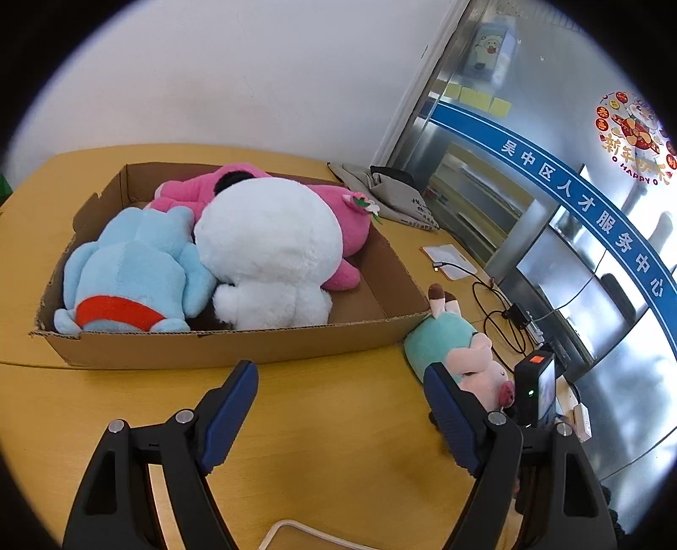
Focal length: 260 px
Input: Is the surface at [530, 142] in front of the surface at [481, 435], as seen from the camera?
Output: Nope
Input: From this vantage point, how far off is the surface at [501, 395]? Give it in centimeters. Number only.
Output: 24.3
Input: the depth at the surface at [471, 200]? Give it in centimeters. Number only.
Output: 78.7
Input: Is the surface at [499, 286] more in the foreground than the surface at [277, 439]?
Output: Nope
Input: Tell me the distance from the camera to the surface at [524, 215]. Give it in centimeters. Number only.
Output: 62.0
